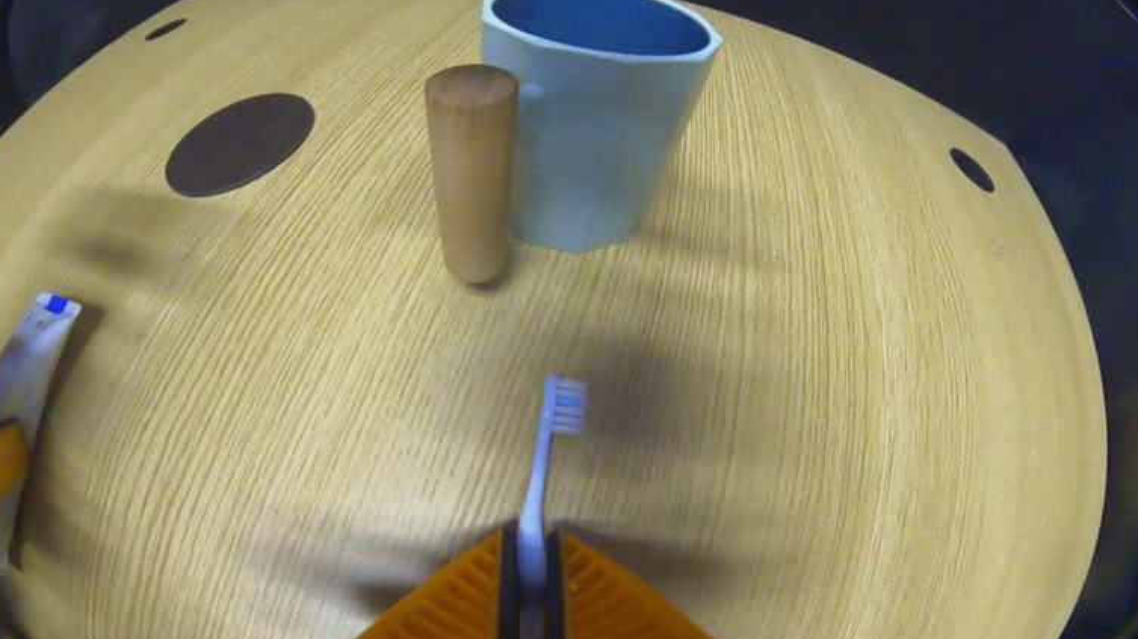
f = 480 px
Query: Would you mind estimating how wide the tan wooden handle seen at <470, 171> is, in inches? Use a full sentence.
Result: In reality, the tan wooden handle seen at <470, 171> is 0.8 in wide.
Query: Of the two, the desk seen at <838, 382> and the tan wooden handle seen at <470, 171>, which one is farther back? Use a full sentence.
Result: Comparing the desk seen at <838, 382> with the tan wooden handle seen at <470, 171>, the object at greater depth is the desk.
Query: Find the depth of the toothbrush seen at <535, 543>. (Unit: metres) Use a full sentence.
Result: Relative to the camera, the toothbrush seen at <535, 543> sits at a depth of 0.134 m.
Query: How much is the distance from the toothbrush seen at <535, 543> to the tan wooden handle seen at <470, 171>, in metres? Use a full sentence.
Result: The distance separating the toothbrush seen at <535, 543> and the tan wooden handle seen at <470, 171> is roughly 0.121 m.
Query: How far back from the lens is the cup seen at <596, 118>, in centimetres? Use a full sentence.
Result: The distance from the camera to the cup seen at <596, 118> is 13.1 cm.
